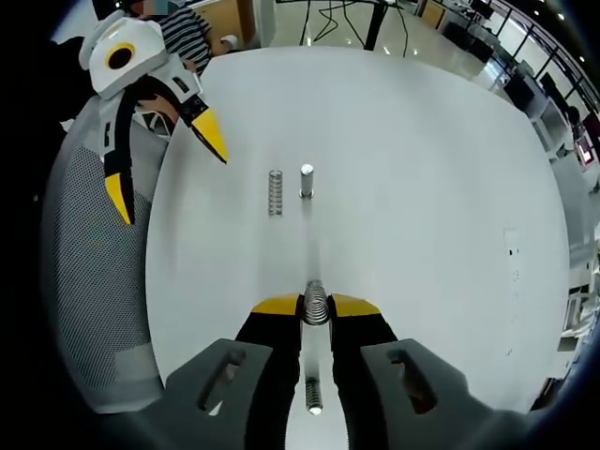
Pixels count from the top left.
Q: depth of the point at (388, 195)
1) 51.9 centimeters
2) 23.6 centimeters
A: 2
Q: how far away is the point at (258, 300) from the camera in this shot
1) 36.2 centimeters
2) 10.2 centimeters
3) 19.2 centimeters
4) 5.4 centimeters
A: 3
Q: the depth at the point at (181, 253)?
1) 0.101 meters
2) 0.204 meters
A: 2
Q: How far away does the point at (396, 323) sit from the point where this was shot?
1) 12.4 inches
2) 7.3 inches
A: 2
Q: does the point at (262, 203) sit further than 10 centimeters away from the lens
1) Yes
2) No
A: 1
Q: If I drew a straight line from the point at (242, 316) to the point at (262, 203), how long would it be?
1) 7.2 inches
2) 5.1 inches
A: 2
